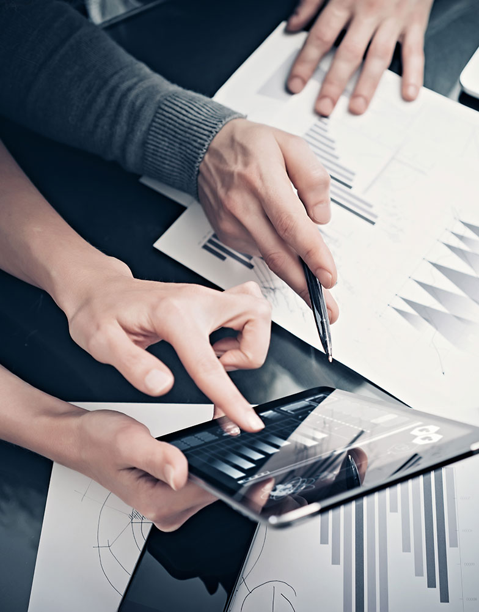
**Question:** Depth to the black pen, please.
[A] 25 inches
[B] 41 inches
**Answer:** A

